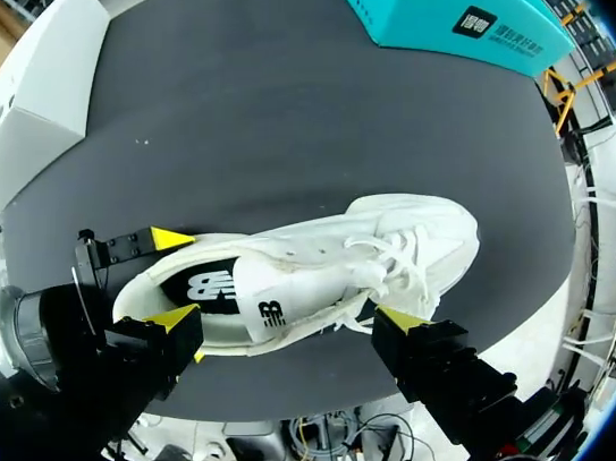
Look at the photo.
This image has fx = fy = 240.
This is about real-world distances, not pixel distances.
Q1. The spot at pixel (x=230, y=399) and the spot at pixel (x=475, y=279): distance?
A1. ~316 mm

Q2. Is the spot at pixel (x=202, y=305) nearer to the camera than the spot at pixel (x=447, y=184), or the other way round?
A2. the spot at pixel (x=202, y=305)

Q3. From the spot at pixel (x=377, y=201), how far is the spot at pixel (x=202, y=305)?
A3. ~178 mm

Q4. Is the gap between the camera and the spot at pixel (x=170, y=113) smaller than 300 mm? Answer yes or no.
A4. yes

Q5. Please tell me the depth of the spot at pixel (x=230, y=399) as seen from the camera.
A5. ~216 mm

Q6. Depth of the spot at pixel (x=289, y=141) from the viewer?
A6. ~218 mm

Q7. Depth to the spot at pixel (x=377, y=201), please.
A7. ~210 mm

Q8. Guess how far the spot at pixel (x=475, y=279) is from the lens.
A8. ~230 mm

